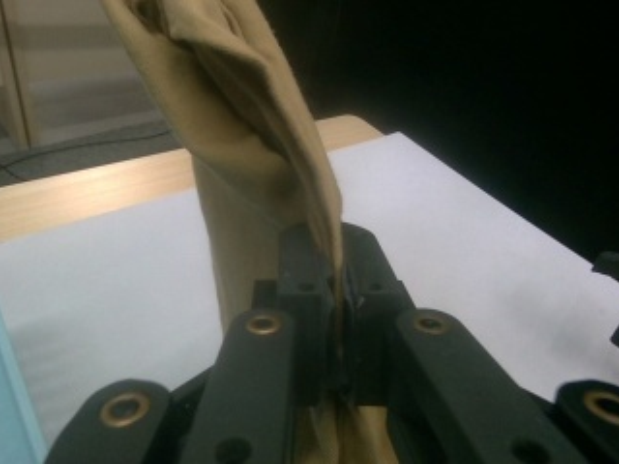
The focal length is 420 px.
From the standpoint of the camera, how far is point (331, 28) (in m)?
1.39

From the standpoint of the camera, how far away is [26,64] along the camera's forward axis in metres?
1.23

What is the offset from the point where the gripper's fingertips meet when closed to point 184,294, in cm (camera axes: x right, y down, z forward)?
(-11.5, 4.9, 25.7)

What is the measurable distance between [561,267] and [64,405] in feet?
1.91

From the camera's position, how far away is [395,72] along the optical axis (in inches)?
49.58

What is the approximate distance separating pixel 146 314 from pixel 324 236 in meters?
0.29

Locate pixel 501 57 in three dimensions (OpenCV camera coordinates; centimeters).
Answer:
(45.2, -41.4, 101.8)

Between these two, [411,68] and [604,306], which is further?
[411,68]

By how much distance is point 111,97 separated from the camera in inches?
69.02

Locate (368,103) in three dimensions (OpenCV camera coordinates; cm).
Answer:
(18.6, -41.3, 136.1)

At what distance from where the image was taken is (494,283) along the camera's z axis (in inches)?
20.02

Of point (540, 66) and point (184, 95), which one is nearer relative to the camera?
point (184, 95)

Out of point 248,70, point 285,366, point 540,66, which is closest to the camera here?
point 285,366

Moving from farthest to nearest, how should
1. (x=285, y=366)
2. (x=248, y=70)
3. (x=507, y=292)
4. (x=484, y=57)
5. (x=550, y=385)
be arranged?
(x=484, y=57)
(x=507, y=292)
(x=550, y=385)
(x=248, y=70)
(x=285, y=366)

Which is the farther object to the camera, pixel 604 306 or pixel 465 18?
pixel 465 18

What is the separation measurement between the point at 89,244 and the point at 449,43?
1.05m

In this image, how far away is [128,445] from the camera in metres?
0.05

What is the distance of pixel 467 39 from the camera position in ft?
3.52

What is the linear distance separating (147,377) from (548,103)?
39.39 inches

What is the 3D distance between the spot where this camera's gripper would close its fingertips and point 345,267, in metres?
0.02

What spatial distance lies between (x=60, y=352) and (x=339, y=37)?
1.33 meters

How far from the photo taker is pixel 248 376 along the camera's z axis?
60mm

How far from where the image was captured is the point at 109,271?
364mm

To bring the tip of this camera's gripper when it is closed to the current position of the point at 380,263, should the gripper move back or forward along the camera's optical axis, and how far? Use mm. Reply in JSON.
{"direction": "back", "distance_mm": 22}

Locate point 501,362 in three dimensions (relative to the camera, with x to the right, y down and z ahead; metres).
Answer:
(0.188, 0.128, 0.423)

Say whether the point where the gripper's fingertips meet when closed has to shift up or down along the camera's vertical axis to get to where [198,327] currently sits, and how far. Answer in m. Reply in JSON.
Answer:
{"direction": "down", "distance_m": 0.074}
